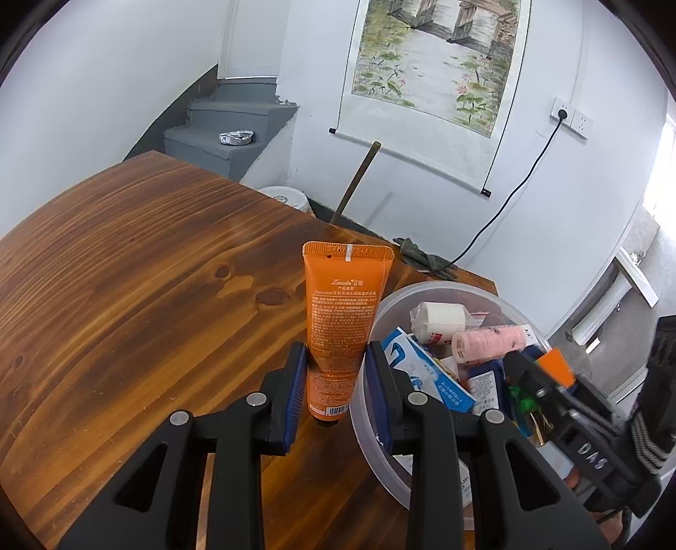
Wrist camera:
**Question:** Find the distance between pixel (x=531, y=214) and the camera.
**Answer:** Approximately 770 mm.

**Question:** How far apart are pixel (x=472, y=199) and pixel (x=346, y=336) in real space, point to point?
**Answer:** Just about 1047 mm.

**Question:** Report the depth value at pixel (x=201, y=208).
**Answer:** Its depth is about 332 mm.

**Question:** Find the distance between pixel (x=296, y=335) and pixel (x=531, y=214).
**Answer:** 1031 mm or so.

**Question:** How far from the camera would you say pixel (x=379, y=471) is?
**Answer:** About 113 mm from the camera.

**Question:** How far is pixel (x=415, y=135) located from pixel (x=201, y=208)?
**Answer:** approx 927 mm

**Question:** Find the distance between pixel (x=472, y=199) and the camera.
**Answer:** 907 mm from the camera.

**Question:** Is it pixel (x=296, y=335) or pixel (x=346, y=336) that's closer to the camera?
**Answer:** Pixel (x=346, y=336) is closest.

